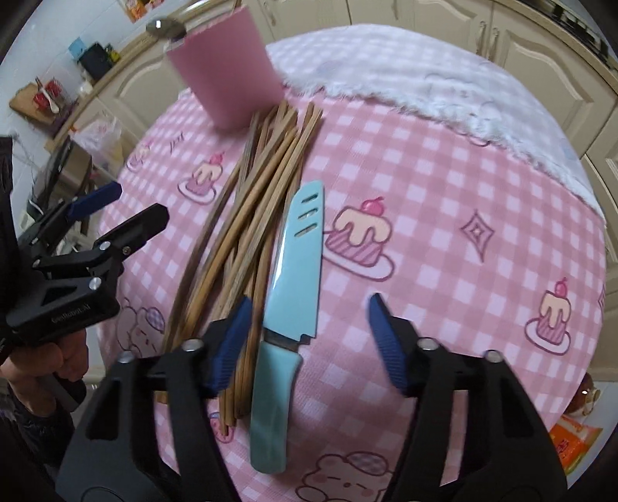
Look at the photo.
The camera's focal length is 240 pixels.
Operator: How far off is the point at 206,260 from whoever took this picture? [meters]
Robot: 0.158 meters
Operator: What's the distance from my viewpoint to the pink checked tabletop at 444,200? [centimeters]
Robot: 13.7 centimeters
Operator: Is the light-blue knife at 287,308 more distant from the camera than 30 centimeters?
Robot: no
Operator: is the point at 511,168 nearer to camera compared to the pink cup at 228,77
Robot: yes
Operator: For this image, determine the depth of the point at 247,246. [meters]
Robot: 0.147 meters
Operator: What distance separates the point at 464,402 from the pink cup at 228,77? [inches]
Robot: 11.0 inches
